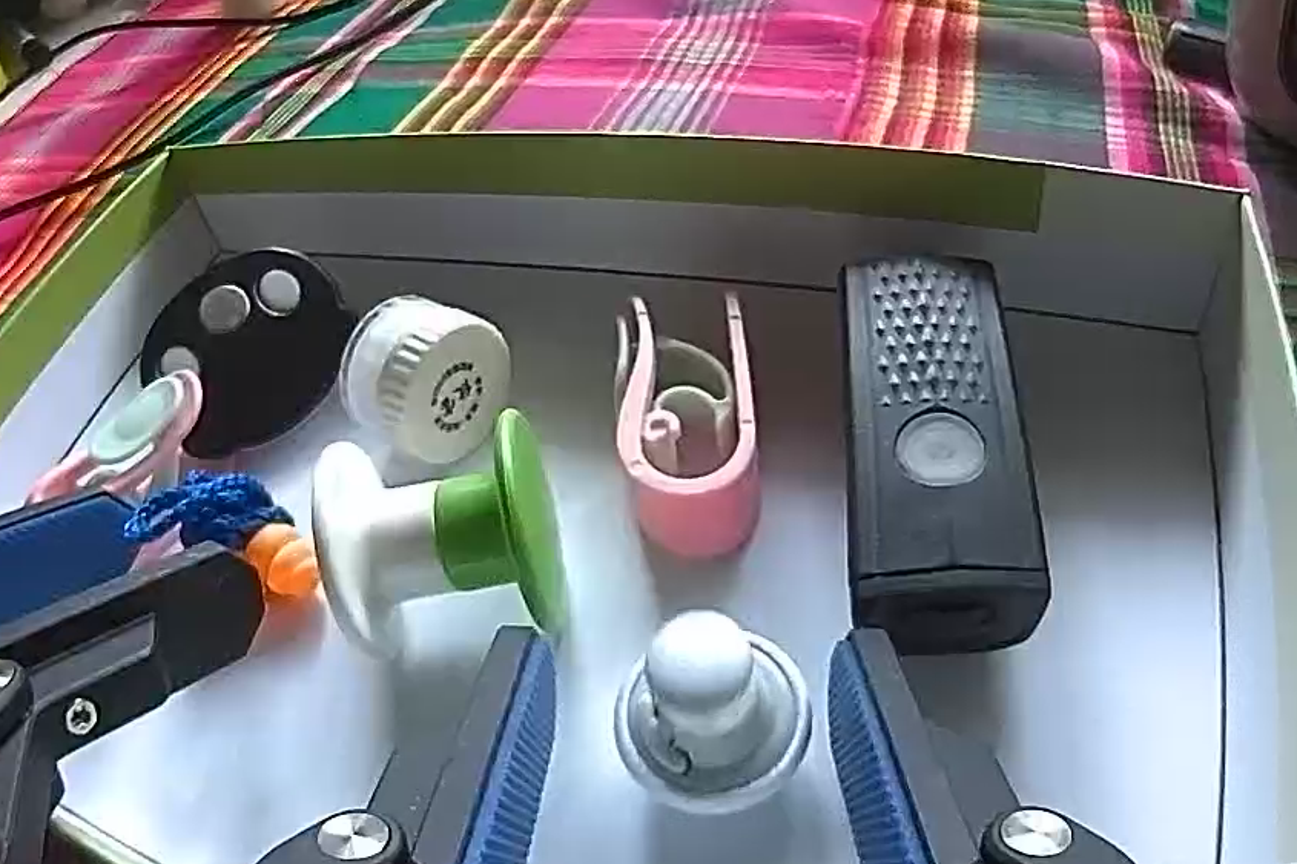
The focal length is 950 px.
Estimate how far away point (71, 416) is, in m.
0.19
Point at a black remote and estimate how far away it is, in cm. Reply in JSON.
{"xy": [949, 550], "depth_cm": 11.9}
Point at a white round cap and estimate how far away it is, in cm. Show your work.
Position in the image: (429, 369)
Edges: (390, 447), (459, 309)
Apparent size = √((459 − 390)² + (447 − 309)²) = 154 px
True size ≈ 2.7 cm
Depth = focal length × true size / apparent size = 950 × 2.7 / 154 = 16.7 cm
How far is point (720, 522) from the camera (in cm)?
14.3
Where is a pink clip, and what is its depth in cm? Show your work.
Position in the image: (685, 432)
Edges: (616, 431), (756, 422)
Apparent size = √((756 − 616)² + (431 − 422)²) = 140 px
True size ≈ 2.1 cm
Depth = focal length × true size / apparent size = 950 × 2.1 / 140 = 14.2 cm
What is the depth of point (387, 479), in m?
0.17
